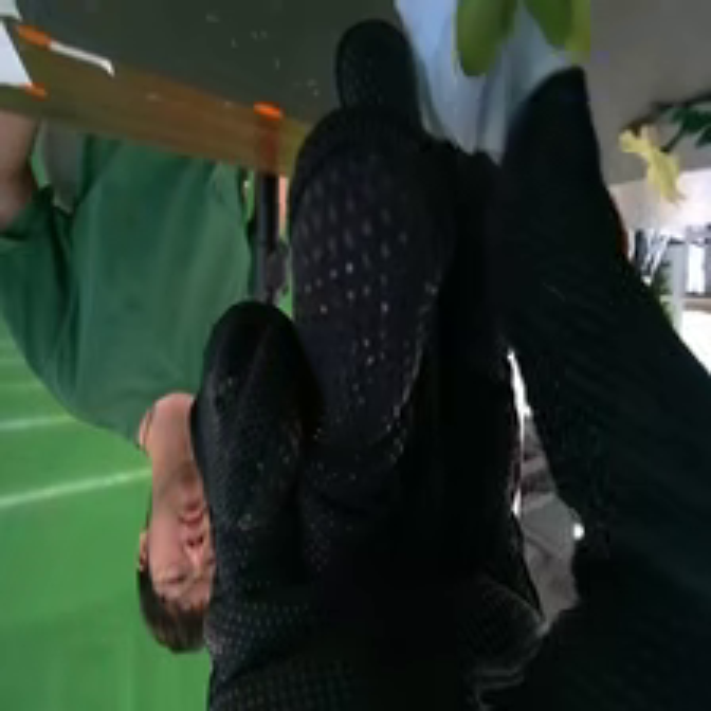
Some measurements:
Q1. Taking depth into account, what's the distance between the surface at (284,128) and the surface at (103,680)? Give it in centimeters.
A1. 134.5

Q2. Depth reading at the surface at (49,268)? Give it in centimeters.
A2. 65.0

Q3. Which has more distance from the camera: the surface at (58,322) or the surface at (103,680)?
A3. surface at (103,680)

